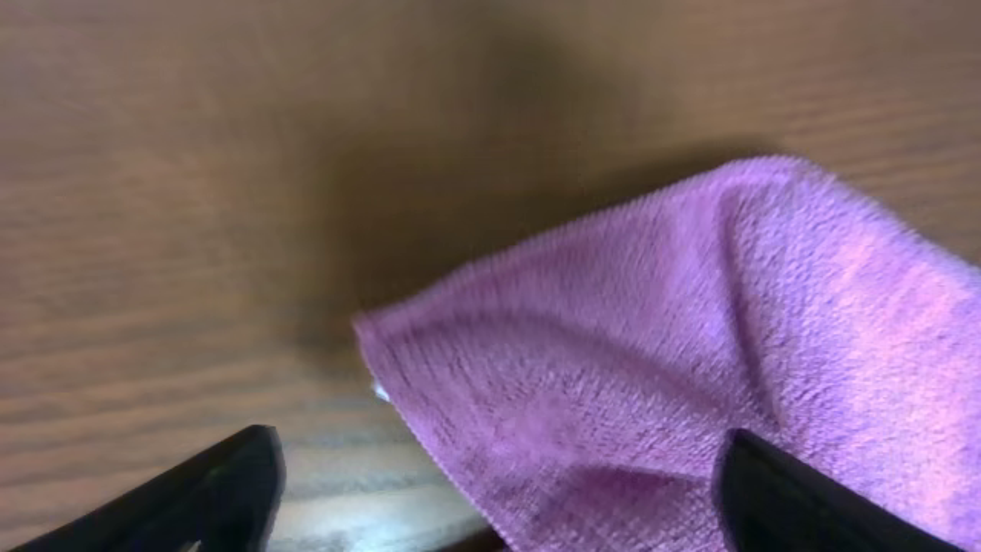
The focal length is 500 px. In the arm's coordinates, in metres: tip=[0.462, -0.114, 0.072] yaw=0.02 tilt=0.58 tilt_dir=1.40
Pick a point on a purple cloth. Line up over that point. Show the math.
Purple cloth: at (741, 304)
Spot straight below the gripper: (467, 408)
Gap right in the image: about 0.090 m
Gap up in the image: about 0.033 m
Image right, in the arm's axes = (cos(yaw), sin(yaw)) = (cos(0.02), sin(0.02)) = (1.000, 0.020)
Image up, in the arm's axes = (-sin(yaw), cos(yaw)) = (-0.020, 1.000)
Move = gap right * image right + gap up * image up = 0.090 * (1.000, 0.020) + 0.033 * (-0.020, 1.000) = (0.089, 0.035) m
Goal = tip + move = (0.462, -0.114) + (0.089, 0.035) = (0.551, -0.079) m
Distance to move = sqrt(0.089^2 + 0.035^2) = 0.096 m
Lined up before the move (within 0.02 m)? 0.096 >= 0.02, so no
